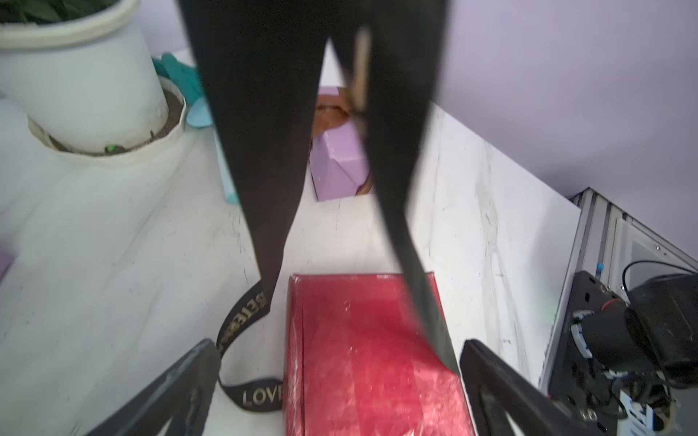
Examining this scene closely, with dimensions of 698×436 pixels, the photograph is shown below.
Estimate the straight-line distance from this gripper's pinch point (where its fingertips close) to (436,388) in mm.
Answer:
137

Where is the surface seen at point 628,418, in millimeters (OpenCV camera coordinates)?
(329, 220, 282)

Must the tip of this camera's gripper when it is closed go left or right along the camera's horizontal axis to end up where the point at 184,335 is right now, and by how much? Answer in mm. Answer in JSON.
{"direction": "left", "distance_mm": 154}

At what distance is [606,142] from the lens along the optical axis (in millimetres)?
439

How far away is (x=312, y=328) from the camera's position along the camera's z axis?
191 millimetres

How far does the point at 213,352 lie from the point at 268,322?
183 millimetres

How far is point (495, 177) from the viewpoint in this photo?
0.45 metres

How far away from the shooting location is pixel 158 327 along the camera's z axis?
23.5 centimetres

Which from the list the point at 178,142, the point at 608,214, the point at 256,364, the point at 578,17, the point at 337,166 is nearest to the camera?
the point at 256,364

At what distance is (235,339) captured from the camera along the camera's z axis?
0.24 metres

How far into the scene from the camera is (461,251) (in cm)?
35.5

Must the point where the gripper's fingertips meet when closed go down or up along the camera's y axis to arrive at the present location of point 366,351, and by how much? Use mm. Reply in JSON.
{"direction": "down", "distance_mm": 49}

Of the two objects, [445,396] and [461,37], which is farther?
[461,37]

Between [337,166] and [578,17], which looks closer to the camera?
[337,166]

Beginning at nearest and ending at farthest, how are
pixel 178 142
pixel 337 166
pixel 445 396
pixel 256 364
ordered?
1. pixel 445 396
2. pixel 256 364
3. pixel 337 166
4. pixel 178 142

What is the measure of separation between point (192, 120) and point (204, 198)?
10.9 centimetres

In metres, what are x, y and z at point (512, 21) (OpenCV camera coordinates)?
(0.300, -0.323, 0.434)

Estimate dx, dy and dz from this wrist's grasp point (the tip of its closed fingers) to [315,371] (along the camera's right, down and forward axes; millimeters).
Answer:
(-21, 56, 82)

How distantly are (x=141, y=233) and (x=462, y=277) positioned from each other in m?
0.40

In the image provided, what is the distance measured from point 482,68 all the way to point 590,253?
1.232 feet

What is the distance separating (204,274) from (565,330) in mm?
454

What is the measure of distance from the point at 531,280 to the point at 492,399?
0.35m

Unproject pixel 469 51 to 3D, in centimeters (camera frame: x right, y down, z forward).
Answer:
(25.6, -31.3, 49.8)

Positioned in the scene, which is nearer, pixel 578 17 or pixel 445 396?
pixel 445 396

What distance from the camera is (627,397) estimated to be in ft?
0.95

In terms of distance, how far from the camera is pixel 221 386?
22.3 centimetres

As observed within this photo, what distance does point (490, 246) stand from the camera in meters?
0.37
